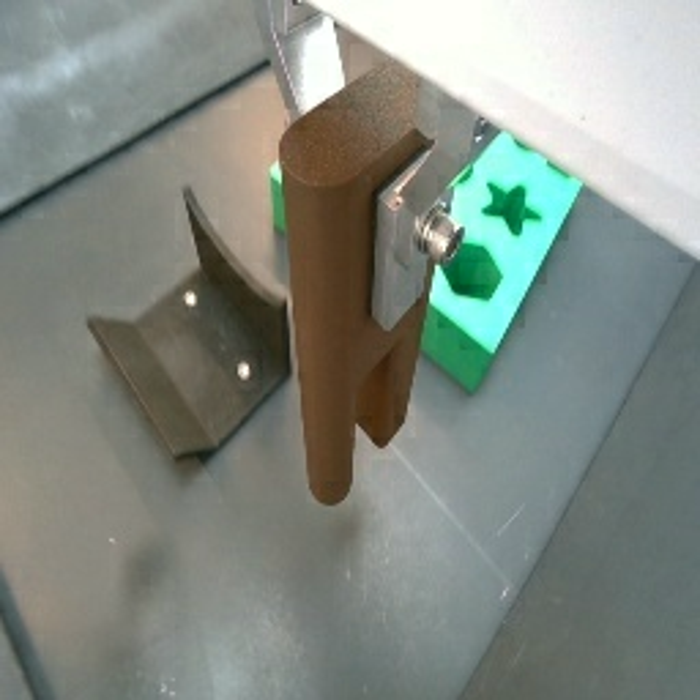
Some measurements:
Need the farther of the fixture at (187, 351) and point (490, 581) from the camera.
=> fixture at (187, 351)
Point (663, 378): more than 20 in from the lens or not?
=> No
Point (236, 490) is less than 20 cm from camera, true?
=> No
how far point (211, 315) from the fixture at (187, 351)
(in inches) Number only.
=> 1.3
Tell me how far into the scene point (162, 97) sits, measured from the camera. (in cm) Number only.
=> 47.8
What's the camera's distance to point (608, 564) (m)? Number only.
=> 0.267
